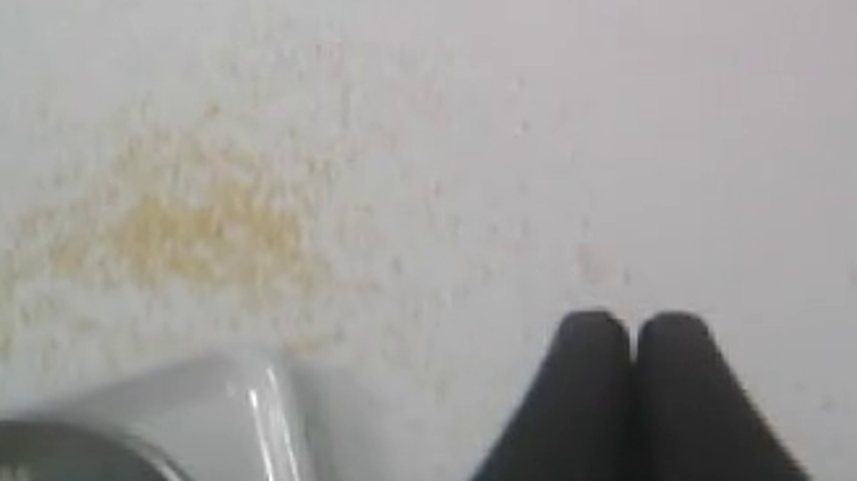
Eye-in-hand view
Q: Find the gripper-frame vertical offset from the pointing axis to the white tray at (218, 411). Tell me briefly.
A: The gripper should go 0.207m down.
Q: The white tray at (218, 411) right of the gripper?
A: no
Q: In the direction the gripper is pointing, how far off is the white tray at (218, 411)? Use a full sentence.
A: The fingertips would draw even with the white tray at (218, 411) after a forward move of 0.291m.
